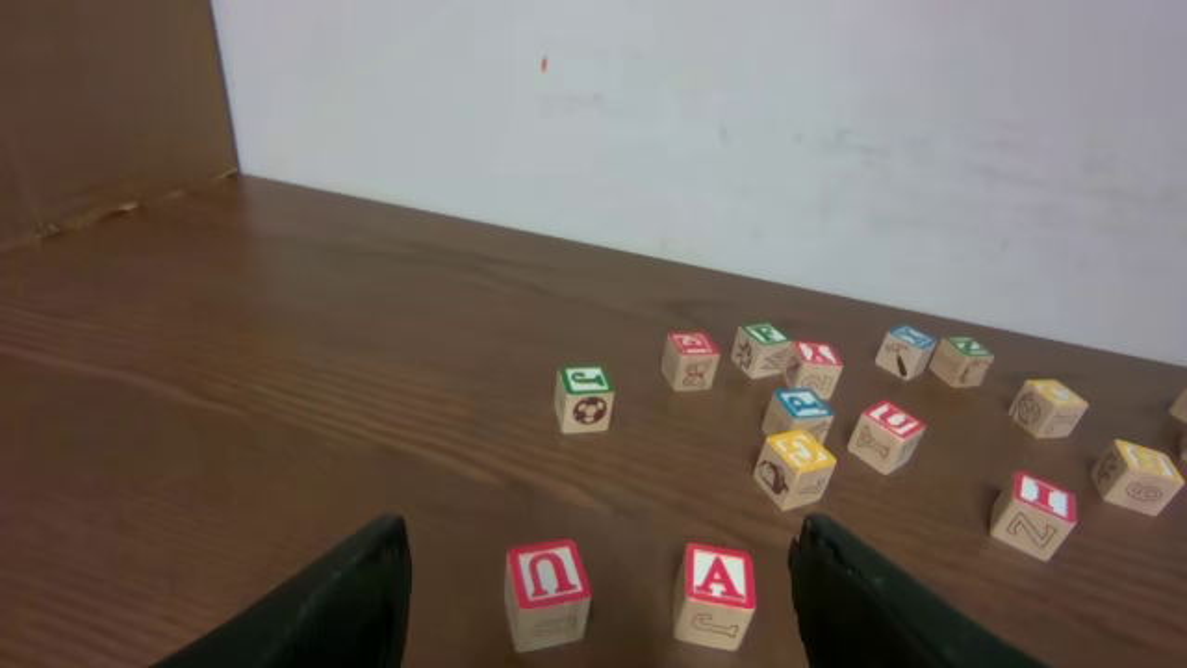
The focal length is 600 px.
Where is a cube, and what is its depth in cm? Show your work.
Pixel: (1135, 474)
Edge pixels: (1128, 506), (1147, 448)
Size in the image = sqrt((1147 - 1128)^2 + (506 - 448)^2) = 61 px
Physical size ≈ 3.9 cm
Distance from the camera = focal length * physical size / size in the image = 600 * 3.9 / 61 = 38.4 cm
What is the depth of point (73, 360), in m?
0.374
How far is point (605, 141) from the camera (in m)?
0.588
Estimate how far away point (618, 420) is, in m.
0.393
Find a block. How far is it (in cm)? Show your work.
Pixel: (714, 596)
Edge pixels: (676, 590), (755, 604)
Size in the image = sqrt((755 - 676)^2 + (604 - 590)^2) = 80 px
Physical size ≈ 3.3 cm
Distance from the camera = focal length * physical size / size in the image = 600 * 3.3 / 80 = 24.8 cm
